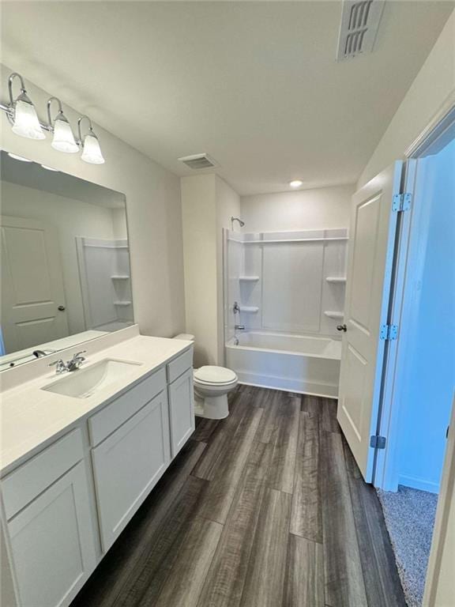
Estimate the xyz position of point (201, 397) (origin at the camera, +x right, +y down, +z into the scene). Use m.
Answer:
(-0.25, 0.92, 2.45)

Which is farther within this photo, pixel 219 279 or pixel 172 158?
pixel 219 279

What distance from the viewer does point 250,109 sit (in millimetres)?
1531

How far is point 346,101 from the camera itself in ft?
4.80

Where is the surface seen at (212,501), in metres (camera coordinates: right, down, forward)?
(-0.10, 1.23, 1.55)

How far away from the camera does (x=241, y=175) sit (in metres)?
2.67

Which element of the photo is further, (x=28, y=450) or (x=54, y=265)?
(x=54, y=265)

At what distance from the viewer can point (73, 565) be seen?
979 millimetres

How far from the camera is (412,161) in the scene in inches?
51.6

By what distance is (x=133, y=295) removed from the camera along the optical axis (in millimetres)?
2074

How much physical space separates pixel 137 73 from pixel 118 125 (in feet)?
1.78

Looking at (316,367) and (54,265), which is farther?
(316,367)

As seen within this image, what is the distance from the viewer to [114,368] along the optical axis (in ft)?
5.24

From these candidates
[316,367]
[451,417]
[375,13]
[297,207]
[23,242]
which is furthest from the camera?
[297,207]

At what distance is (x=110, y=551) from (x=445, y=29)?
282cm

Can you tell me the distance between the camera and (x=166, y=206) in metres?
2.47

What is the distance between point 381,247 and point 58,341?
2013 mm

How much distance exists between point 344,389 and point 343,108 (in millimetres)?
2037

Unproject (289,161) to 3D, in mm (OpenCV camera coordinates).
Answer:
(577, -1319, 2307)

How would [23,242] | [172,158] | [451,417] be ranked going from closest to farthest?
[451,417]
[23,242]
[172,158]

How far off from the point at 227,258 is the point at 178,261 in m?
0.59

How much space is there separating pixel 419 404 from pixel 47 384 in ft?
7.07

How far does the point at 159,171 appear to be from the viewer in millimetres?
2361
